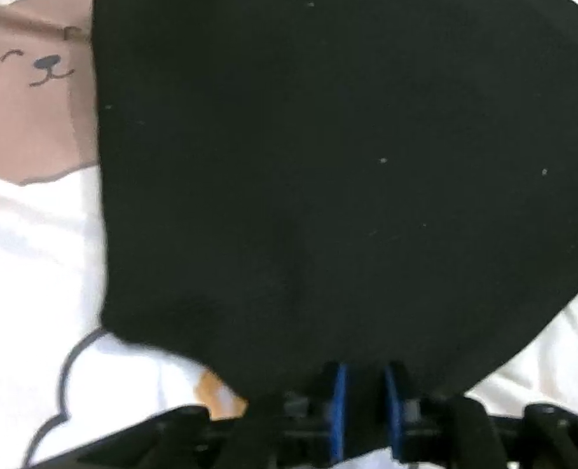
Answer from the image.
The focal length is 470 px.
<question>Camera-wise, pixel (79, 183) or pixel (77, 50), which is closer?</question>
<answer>Pixel (79, 183)</answer>
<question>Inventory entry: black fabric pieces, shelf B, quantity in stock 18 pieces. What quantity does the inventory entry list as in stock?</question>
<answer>18 pieces</answer>
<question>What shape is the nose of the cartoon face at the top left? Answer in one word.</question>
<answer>Oval</answer>
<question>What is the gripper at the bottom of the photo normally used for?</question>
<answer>It is normally used for grasping and holding objects.</answer>
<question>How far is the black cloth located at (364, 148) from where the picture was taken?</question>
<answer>7.8 inches</answer>
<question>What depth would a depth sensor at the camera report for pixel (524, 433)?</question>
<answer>3.2 inches</answer>
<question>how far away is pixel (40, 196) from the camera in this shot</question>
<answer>7.8 inches</answer>
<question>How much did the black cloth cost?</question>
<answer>I can't tell the cloth's price from the photo.</answer>
